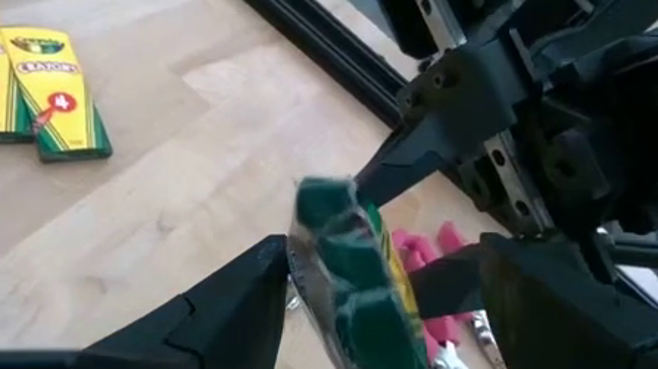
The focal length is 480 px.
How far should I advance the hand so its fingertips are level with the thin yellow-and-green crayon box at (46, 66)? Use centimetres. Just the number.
19
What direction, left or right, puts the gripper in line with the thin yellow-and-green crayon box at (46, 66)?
left
